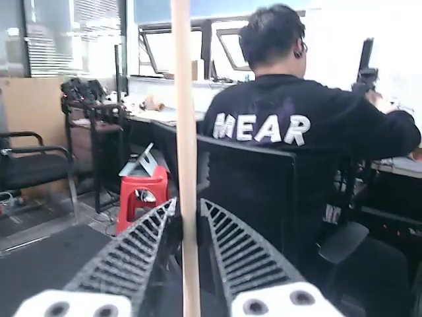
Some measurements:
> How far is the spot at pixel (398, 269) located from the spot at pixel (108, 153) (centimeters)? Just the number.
136.2
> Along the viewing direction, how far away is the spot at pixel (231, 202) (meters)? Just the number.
0.719
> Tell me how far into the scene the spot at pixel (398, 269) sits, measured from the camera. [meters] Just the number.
0.975
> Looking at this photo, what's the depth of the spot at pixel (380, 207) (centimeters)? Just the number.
112.3
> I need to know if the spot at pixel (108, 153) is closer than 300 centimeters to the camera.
yes
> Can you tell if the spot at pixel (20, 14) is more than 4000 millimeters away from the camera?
no
